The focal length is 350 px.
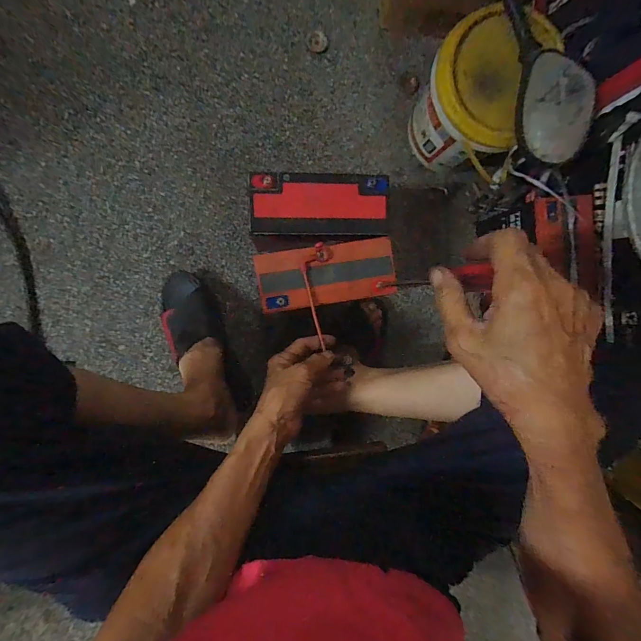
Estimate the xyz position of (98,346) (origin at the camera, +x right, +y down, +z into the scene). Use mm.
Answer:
(-363, 42, 577)

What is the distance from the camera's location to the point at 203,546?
288mm

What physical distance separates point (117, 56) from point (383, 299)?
1.868ft

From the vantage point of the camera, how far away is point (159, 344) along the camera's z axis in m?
0.585

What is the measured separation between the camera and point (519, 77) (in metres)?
0.457

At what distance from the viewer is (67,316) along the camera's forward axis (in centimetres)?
56.3

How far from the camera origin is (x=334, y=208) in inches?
17.70

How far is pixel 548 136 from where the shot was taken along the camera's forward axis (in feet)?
1.435

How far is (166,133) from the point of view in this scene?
0.567 meters

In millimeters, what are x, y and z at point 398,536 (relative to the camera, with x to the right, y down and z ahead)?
(90, 251, 409)

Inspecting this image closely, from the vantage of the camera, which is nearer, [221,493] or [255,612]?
[255,612]

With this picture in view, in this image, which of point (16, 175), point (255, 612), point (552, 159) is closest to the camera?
point (255, 612)

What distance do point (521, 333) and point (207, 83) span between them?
2.013 ft

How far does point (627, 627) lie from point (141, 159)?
2.427ft

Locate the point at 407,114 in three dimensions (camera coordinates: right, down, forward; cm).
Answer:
(15.2, -35.8, 61.2)

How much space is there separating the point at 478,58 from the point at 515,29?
5.5 centimetres

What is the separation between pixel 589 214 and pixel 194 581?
2.098 ft

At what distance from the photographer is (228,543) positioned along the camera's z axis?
302 millimetres

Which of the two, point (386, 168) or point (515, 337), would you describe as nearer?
point (515, 337)

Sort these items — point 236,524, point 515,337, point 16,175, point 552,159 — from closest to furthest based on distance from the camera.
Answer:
point 515,337, point 236,524, point 552,159, point 16,175

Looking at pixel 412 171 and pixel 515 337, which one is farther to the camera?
pixel 412 171

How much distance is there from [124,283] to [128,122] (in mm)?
252

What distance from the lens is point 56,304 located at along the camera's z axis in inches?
22.00
